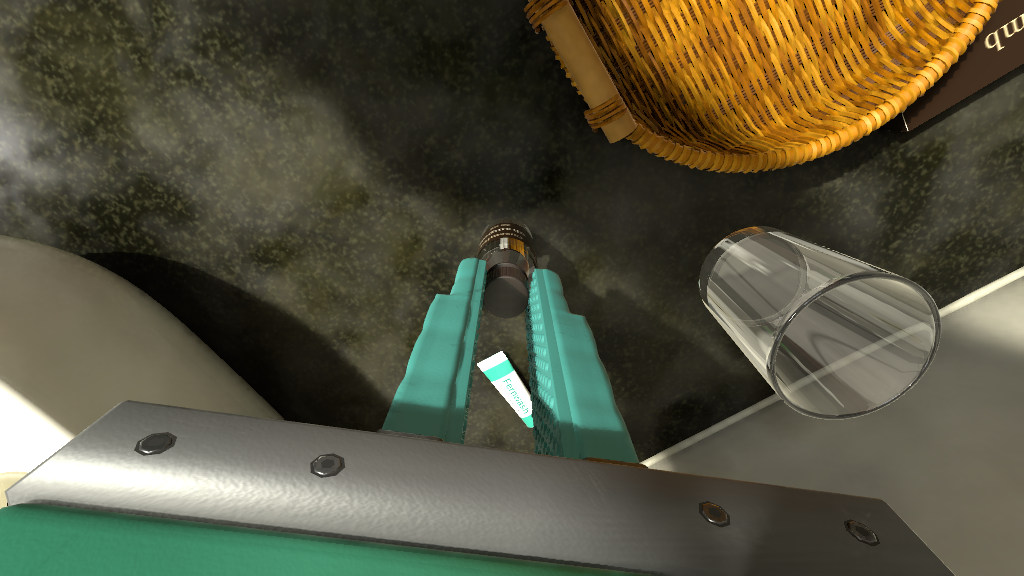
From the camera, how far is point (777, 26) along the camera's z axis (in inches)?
9.25

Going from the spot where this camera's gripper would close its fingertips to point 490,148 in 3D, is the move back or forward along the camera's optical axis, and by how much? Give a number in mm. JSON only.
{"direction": "forward", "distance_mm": 52}

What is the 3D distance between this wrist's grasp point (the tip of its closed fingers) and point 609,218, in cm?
9.9

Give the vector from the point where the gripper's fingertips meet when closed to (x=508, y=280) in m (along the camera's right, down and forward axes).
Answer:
(0.001, -0.004, -0.008)

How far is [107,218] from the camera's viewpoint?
272 millimetres

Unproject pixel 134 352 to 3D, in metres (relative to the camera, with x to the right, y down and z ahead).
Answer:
(-0.172, 0.029, 0.213)

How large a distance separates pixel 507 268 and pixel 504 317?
0.022 metres

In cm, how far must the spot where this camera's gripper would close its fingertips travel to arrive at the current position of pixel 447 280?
8.9

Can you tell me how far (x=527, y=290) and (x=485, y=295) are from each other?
1.8 cm

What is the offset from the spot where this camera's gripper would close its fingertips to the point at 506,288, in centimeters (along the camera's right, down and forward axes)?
(0.0, 0.0, -0.7)

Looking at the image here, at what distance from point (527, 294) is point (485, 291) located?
1.8 cm

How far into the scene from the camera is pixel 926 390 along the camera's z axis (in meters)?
0.269

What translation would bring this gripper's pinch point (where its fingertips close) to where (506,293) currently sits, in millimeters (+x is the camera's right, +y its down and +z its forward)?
(0, 2, -6)

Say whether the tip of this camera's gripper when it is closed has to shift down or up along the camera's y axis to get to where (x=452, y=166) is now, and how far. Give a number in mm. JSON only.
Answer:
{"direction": "up", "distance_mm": 69}

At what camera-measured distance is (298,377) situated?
0.314m

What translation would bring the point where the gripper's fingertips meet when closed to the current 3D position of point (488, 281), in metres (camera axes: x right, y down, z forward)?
(-0.008, -0.003, -0.007)

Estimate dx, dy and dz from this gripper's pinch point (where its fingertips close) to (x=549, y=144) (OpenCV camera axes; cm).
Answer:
(2.3, -8.0, 5.2)

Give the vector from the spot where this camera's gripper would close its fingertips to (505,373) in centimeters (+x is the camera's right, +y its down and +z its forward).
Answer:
(-0.2, 5.5, 9.9)

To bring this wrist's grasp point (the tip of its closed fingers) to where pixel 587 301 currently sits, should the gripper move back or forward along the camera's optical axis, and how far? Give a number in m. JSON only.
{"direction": "forward", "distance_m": 0.088}

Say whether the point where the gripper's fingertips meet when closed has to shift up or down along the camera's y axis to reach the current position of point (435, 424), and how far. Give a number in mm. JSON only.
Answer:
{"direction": "down", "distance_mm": 27}
